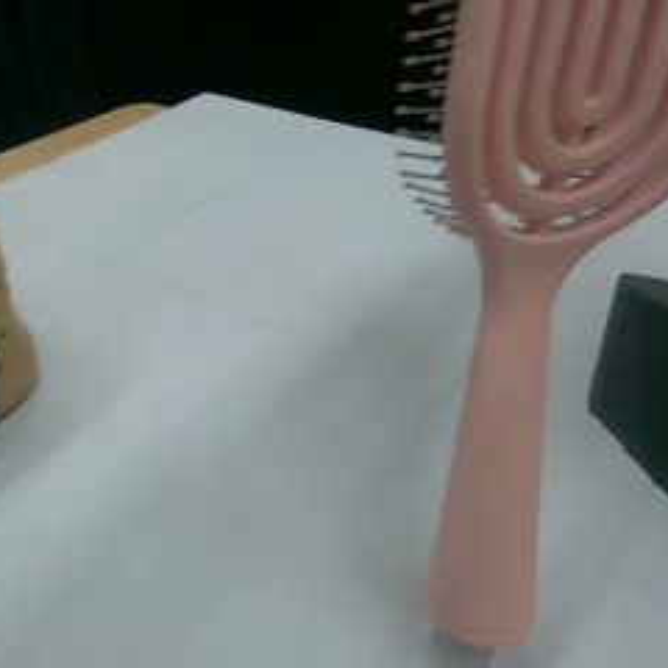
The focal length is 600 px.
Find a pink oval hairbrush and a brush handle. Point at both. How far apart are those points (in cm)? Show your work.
Pink oval hairbrush: pixel (599, 84), depth ≈ 12.1 cm
Brush handle: pixel (480, 591), depth ≈ 15.9 cm
Offset across the image ≈ 11.9 cm
Depth offset = 15.9 - 12.1 = 3.8 cm
Distance = √(offset across the image² + depth offset²) = √(11.9² + 3.8²) = 12.5 cm
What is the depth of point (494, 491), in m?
0.156
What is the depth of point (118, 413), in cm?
25.7
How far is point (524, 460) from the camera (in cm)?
15.4
